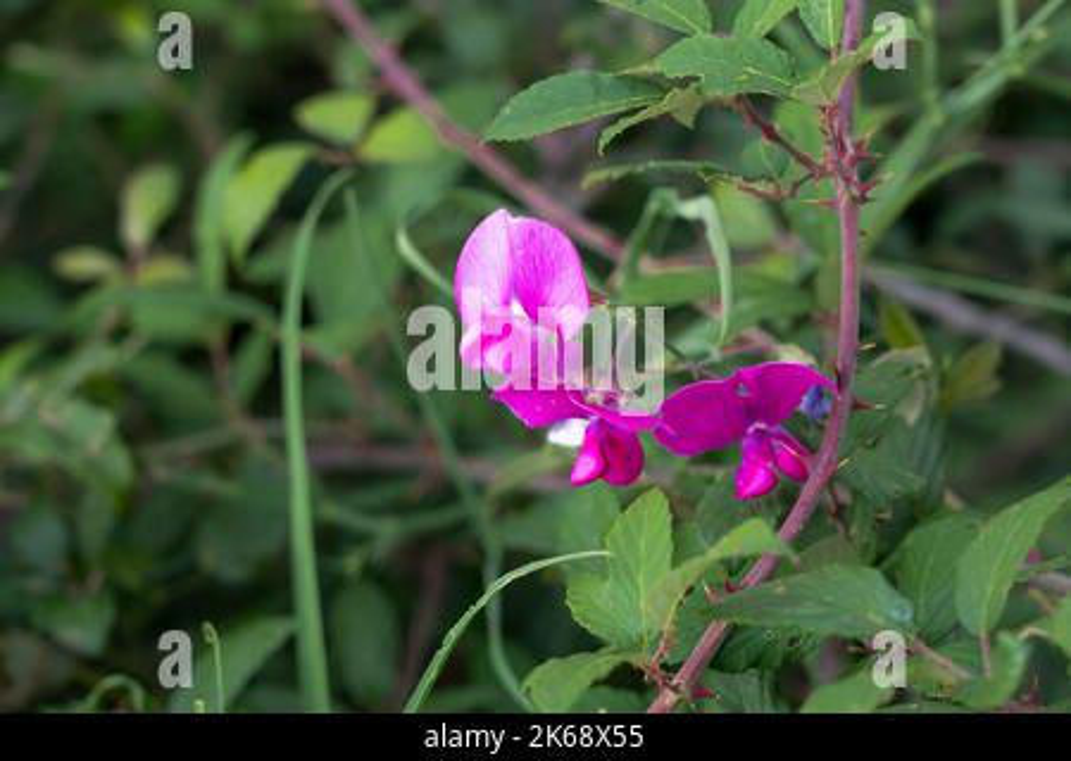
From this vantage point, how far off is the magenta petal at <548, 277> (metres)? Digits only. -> 0.471
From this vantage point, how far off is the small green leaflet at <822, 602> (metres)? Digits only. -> 0.460
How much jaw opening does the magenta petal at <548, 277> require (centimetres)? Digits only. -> 1.3
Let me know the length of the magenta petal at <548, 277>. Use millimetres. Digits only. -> 23
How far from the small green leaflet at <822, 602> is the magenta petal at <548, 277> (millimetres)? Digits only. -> 76
